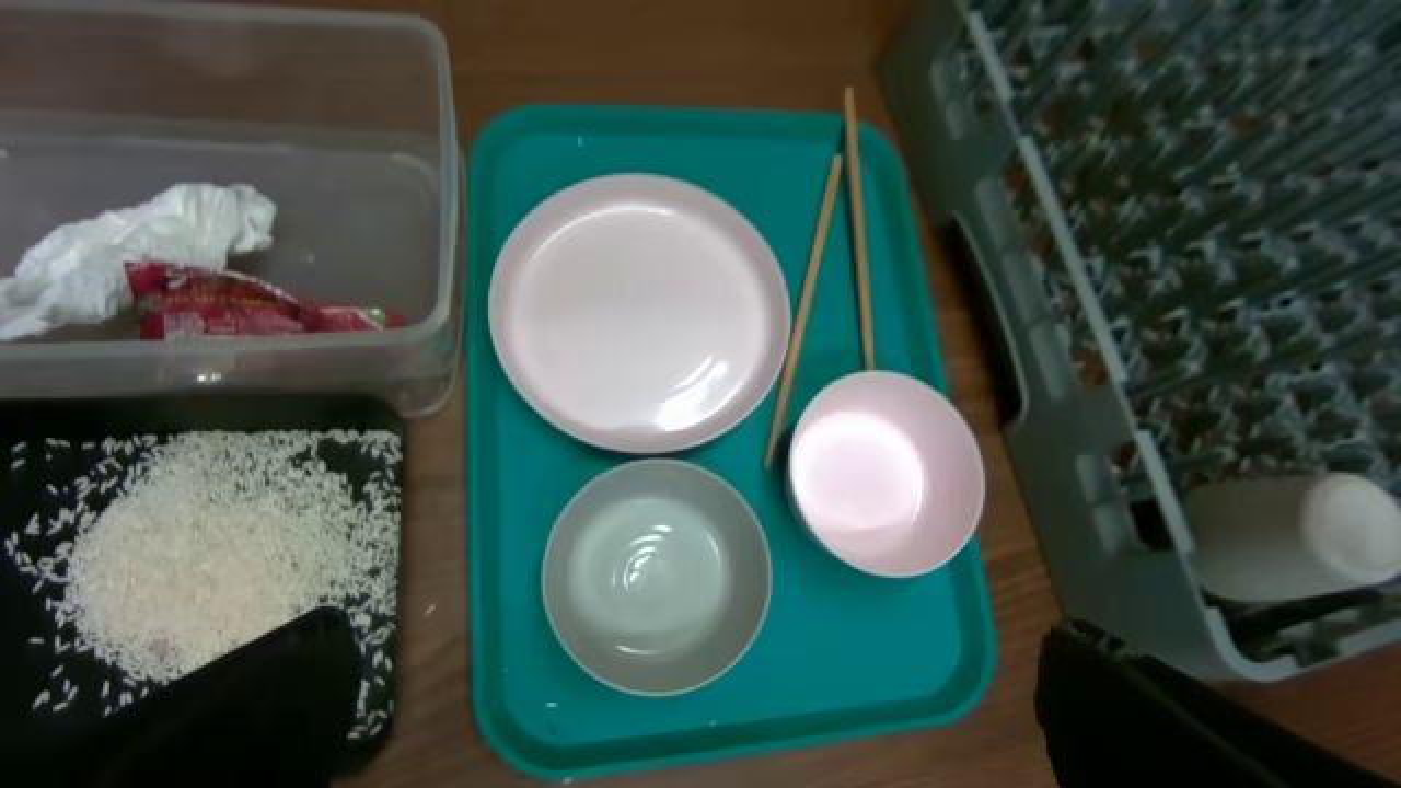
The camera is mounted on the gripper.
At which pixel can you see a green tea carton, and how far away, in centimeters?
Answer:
I can't tell, because I don't see any green tea carton.
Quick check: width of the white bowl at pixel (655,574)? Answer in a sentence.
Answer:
The span of the white bowl at pixel (655,574) from edge to edge is 12.1 cm.
